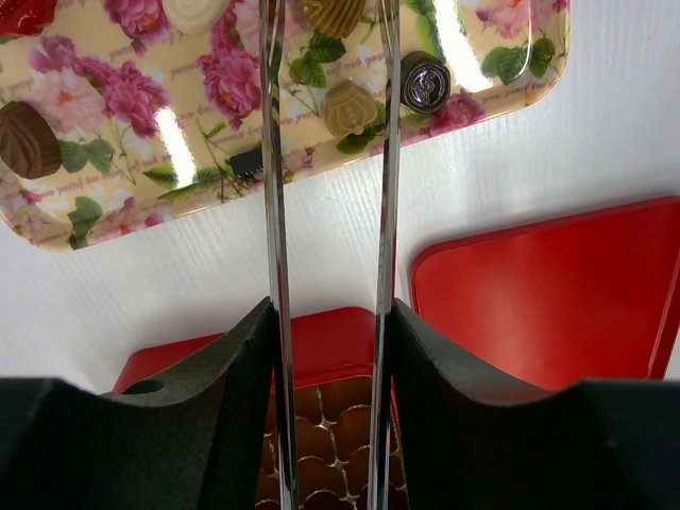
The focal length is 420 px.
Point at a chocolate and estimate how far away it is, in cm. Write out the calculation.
Position in the image: (29, 146)
Edges: (30, 107), (30, 179)
Apparent size = 179 − 107 = 72 px
True size ≈ 3.4 cm
Depth = focal length × true size / apparent size = 420 × 3.4 / 72 = 19.8 cm
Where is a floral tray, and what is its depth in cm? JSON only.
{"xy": [150, 106], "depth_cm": 20.5}
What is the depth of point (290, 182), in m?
0.233
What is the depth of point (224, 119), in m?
0.211
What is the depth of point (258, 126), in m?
0.214
